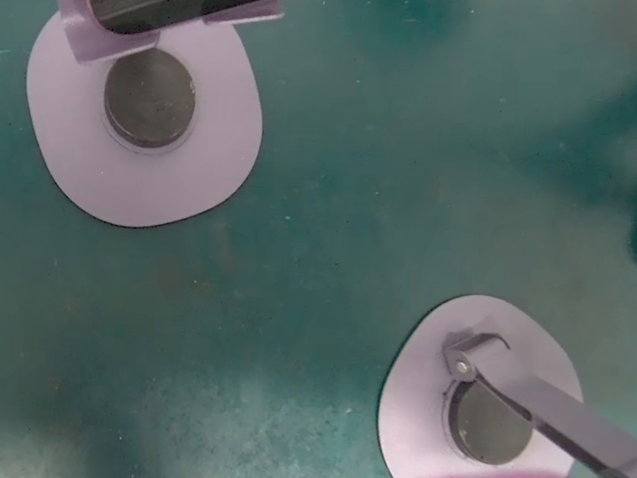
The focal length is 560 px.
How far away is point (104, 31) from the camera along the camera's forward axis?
0.452ft

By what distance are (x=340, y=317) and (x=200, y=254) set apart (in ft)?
0.190

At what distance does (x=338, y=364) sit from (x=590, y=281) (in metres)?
0.113

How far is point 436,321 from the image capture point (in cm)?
23.4

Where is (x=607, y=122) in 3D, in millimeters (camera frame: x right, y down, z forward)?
(113, -43, 280)

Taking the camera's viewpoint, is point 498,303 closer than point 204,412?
No

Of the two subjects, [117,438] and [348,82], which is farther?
[348,82]

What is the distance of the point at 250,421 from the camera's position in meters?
0.200

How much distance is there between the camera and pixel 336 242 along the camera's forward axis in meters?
0.225

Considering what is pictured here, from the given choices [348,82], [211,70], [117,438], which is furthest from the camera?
[348,82]

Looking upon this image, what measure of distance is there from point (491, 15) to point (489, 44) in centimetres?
1.1

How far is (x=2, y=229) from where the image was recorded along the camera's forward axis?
177 mm

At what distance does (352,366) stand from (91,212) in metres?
0.111

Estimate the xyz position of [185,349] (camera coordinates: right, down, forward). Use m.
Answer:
(-0.048, 0.037, 0.195)

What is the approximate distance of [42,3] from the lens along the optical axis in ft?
0.638

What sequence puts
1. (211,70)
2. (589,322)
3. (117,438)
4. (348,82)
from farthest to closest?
(589,322) → (348,82) → (211,70) → (117,438)

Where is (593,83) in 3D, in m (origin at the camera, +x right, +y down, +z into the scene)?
(0.108, -0.058, 0.280)

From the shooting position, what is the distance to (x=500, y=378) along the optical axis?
0.709 feet

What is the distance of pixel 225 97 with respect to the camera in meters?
0.215

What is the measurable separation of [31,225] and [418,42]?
16.6cm

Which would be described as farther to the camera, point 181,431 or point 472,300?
point 472,300

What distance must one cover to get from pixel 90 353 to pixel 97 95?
8.6 cm

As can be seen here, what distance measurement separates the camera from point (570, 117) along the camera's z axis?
273 mm
